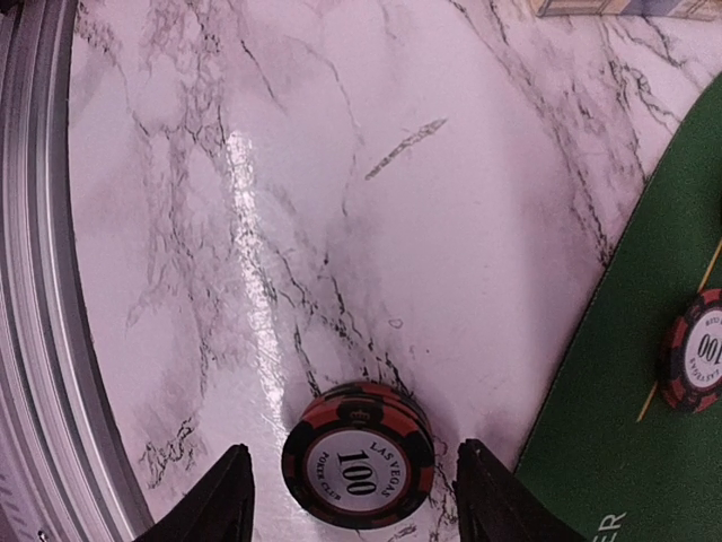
**Question:** How far is pixel (230, 398) from where the picture was taken? Report lengths in cm. Spell it out.
**Answer:** Eleven centimetres

**Question:** How far is pixel (62, 166) from where the picture was taken? Report lengths in cm. Spell it out.
**Answer:** Twelve centimetres

**Question:** How far is pixel (623, 174) from where the picture was taken? Report lengths in cm. Spell it out.
**Answer:** Ten centimetres

**Question:** How far is pixel (243, 26) from where the picture was taken? Report lengths in cm. Spell it out.
**Answer:** Eleven centimetres

**Question:** How far is pixel (355, 524) from where the picture was taken? Report lengths in cm. Spell it out.
**Answer:** Nine centimetres

**Question:** How far is pixel (396, 491) from where the picture was taken? Report lengths in cm. Spell it out.
**Answer:** Nine centimetres

